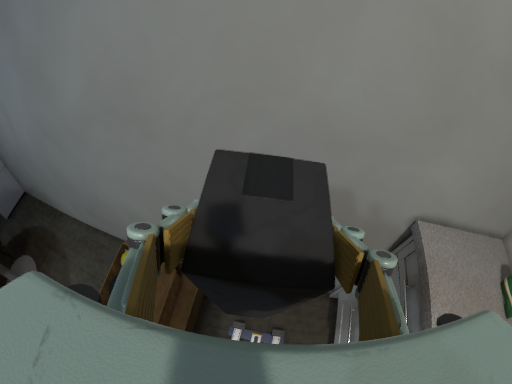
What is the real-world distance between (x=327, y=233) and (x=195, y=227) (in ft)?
0.342

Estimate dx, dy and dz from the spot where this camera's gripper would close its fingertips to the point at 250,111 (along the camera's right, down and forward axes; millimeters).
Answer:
(-18, -200, 231)

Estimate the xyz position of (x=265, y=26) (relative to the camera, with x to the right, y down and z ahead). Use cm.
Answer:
(1.6, -27.5, 28.8)

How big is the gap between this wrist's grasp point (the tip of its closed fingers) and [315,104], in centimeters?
29.6

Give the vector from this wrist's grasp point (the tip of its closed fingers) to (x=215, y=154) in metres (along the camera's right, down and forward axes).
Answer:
(-0.046, -0.071, 0.010)

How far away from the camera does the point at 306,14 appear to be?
0.258m

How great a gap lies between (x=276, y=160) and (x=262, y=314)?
13.81 inches

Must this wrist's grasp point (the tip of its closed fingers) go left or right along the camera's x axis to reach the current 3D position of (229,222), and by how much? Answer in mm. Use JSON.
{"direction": "left", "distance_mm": 27}

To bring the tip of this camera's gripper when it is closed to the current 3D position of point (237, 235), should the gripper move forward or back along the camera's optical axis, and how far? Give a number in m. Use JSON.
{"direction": "back", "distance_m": 0.037}

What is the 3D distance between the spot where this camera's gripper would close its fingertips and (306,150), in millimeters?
324

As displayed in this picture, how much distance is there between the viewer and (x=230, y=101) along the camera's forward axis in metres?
0.418

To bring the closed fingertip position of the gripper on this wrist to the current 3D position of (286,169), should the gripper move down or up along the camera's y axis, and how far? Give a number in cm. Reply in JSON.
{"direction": "up", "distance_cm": 5.5}

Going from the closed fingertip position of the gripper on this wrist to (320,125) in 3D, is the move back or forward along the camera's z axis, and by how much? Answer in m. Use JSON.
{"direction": "forward", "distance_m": 0.220}

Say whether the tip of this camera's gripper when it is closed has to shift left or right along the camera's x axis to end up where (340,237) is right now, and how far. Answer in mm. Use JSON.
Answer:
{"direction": "right", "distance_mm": 58}

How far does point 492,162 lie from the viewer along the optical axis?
1.064ft

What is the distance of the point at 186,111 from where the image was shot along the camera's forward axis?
0.455 metres

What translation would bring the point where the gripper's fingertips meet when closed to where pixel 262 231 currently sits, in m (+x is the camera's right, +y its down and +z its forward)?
(-0.001, -0.004, -0.034)

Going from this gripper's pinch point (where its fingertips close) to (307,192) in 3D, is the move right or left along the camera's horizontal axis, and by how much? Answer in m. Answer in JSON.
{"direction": "right", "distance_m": 0.039}

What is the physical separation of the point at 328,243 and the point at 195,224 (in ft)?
0.344

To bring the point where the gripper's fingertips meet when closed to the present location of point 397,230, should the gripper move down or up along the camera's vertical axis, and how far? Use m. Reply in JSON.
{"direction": "down", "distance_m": 0.097}
